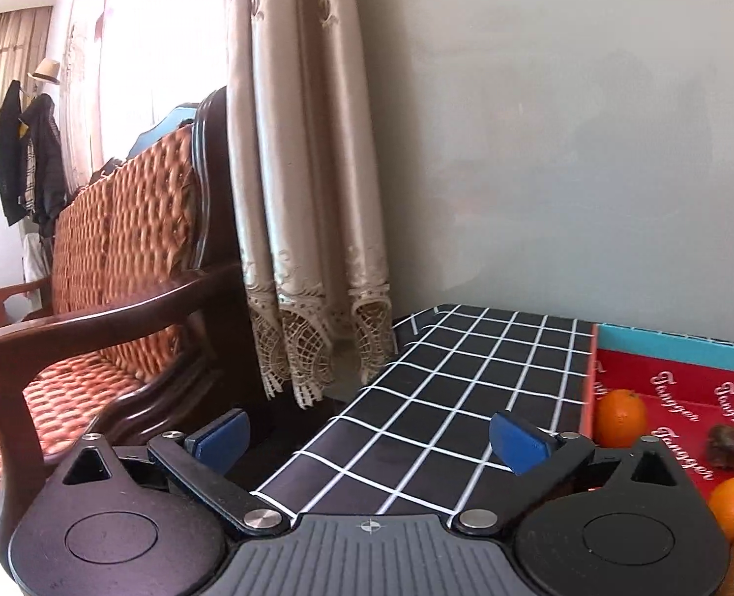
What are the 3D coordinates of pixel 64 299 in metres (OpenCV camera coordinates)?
(-1.245, -0.019, 1.136)

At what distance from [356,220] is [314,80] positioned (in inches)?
8.20

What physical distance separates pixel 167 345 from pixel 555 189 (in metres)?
0.658

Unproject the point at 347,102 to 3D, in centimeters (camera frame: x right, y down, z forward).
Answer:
(-2.6, -25.9, 43.8)

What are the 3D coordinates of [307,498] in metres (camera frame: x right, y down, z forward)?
(-0.036, 0.120, 0.195)

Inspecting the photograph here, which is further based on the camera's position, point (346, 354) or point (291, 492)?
point (346, 354)

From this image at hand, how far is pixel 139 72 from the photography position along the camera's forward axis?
98.0cm

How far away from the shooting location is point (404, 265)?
22.12 inches

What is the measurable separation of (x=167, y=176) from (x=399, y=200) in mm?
427

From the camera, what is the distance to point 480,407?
0.877 feet

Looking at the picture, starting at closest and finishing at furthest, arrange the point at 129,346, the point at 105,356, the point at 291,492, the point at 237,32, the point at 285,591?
the point at 285,591
the point at 291,492
the point at 237,32
the point at 129,346
the point at 105,356

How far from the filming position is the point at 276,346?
51.2 cm

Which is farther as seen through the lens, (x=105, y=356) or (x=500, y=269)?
(x=105, y=356)

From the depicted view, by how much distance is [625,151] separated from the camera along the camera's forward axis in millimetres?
345

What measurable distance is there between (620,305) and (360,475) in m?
0.401

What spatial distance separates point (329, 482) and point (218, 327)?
0.416 meters

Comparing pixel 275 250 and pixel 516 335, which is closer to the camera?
pixel 516 335

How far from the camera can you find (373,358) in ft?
1.761

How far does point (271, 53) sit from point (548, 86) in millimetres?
352

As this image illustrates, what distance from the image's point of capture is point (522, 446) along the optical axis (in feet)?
0.333

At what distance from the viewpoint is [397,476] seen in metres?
0.208

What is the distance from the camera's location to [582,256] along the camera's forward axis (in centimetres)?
41.7

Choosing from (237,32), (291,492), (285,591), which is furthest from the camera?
(237,32)
